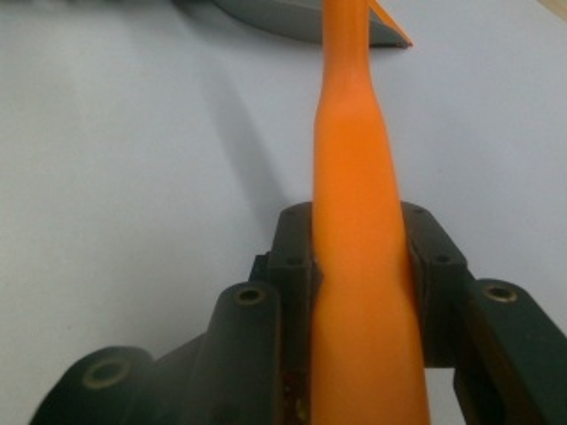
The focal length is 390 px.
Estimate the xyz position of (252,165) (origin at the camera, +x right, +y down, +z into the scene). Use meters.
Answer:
(-0.015, -0.023, 0.192)

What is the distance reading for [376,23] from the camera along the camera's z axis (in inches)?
10.03

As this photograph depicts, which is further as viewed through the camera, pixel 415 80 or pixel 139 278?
pixel 415 80

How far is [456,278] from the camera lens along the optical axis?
7.4cm

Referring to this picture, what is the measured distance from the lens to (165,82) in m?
0.226

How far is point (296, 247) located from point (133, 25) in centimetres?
23.8

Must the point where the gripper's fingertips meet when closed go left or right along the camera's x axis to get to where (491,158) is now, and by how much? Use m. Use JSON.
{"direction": "right", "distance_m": 0.099}

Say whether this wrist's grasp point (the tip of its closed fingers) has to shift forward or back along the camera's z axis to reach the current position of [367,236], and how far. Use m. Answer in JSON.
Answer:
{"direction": "back", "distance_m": 0.024}

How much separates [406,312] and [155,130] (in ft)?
0.544

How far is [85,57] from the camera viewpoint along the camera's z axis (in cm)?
23.3

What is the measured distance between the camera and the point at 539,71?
26.9cm

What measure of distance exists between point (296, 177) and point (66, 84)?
137mm

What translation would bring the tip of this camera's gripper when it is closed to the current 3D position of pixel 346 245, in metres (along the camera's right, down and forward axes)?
(-0.005, 0.001, -0.024)

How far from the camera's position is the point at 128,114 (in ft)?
0.679

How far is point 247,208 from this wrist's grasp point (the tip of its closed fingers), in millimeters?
74

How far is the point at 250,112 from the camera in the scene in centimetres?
21.5

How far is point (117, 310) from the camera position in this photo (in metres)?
0.144

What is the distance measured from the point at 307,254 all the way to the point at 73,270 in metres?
0.111

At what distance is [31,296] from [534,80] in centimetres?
32.1

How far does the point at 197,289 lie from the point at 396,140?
0.133 m

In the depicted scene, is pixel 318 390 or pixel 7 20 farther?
pixel 7 20

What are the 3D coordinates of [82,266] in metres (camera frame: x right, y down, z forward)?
(-0.076, 0.021, 0.154)

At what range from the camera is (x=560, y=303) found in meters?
0.156

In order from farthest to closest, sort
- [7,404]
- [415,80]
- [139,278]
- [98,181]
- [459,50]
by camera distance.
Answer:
[459,50]
[415,80]
[98,181]
[139,278]
[7,404]

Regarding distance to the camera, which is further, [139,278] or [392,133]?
[392,133]

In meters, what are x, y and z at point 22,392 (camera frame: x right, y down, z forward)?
(-0.081, 0.056, 0.127)

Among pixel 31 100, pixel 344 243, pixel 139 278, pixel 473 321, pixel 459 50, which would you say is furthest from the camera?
pixel 459 50
